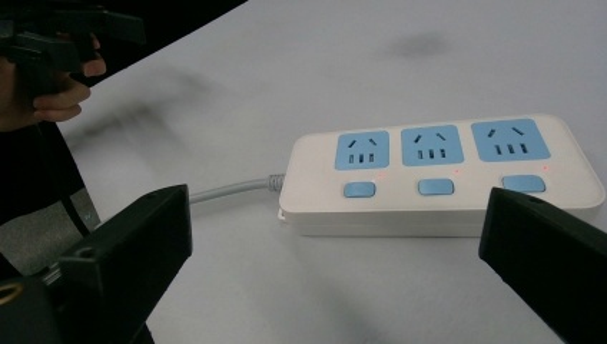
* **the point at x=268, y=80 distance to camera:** 14 inches
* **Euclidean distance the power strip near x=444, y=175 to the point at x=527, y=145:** 2 inches
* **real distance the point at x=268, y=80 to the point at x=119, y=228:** 13 inches
